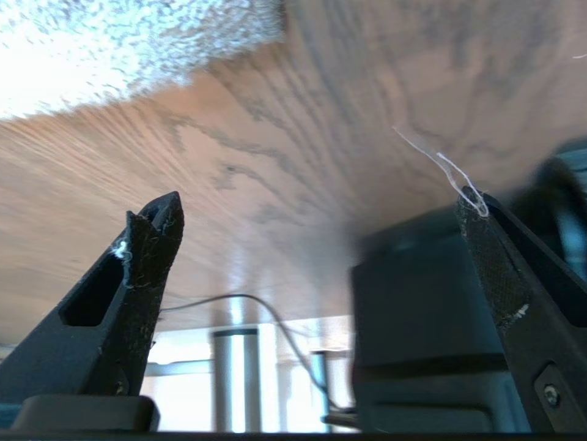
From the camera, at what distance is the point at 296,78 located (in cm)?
25.1

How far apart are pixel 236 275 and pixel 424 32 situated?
1.727ft

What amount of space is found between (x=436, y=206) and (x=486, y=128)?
150 mm

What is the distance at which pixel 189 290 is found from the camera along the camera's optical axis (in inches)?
29.50

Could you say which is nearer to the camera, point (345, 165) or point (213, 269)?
point (345, 165)

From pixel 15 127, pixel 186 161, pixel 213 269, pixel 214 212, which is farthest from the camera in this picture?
pixel 213 269

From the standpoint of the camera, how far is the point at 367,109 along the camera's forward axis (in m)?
0.289

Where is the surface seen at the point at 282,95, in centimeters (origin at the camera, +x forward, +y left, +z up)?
(26.5, 0.8, 8.3)

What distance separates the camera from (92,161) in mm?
315

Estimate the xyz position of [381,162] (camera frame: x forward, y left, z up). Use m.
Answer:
(0.363, -0.080, 0.052)

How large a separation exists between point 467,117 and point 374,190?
0.128 meters

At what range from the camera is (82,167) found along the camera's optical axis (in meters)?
0.321

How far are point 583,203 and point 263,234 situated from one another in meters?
0.336

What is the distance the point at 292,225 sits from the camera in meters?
0.485

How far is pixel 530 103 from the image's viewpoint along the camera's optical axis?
0.975ft

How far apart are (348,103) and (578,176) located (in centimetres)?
16.6

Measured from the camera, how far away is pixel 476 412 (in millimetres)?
267

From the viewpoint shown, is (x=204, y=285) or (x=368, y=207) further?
(x=204, y=285)

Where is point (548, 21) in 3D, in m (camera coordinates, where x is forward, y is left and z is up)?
(0.228, -0.146, 0.114)

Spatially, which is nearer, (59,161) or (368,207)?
(59,161)

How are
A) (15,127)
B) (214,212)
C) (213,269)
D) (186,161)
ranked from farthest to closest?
1. (213,269)
2. (214,212)
3. (186,161)
4. (15,127)

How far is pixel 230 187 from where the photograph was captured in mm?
380

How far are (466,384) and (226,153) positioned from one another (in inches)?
9.84
